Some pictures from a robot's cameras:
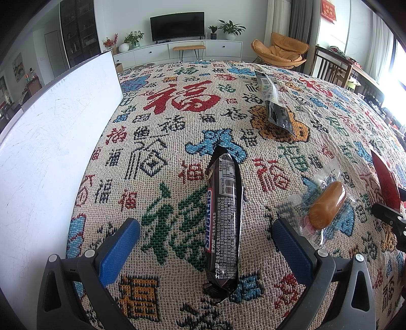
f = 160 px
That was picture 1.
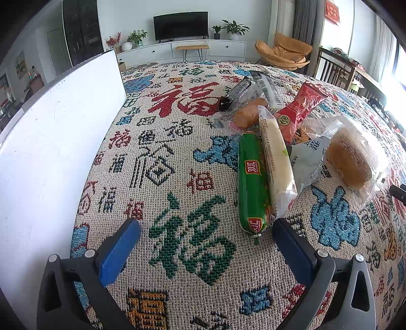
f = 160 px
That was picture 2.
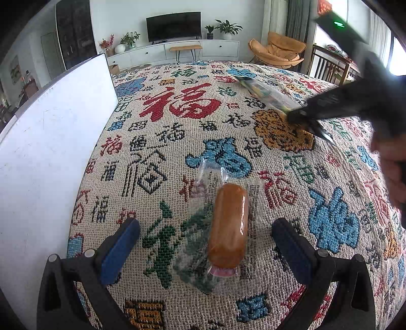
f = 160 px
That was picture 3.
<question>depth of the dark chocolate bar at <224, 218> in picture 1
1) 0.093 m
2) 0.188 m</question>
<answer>1)</answer>
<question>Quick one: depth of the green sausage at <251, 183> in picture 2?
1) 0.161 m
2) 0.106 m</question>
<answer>2)</answer>
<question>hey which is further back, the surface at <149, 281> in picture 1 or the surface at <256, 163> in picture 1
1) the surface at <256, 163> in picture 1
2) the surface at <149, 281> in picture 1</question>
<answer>1)</answer>
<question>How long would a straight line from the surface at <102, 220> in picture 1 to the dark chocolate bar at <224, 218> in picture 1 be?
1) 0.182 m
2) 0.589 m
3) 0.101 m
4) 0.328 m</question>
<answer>3)</answer>
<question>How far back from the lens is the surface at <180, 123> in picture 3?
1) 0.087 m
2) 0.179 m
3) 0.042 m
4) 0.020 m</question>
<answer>2)</answer>
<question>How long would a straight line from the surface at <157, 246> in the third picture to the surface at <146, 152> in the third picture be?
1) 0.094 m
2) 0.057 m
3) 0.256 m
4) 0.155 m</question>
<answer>1)</answer>
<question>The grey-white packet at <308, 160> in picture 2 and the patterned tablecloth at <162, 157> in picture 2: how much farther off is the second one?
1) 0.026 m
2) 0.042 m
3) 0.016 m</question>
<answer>2)</answer>
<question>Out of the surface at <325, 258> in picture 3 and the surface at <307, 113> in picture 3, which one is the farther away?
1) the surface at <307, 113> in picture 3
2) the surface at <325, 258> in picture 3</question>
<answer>1)</answer>
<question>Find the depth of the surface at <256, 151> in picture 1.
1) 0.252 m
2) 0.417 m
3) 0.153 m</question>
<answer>3)</answer>
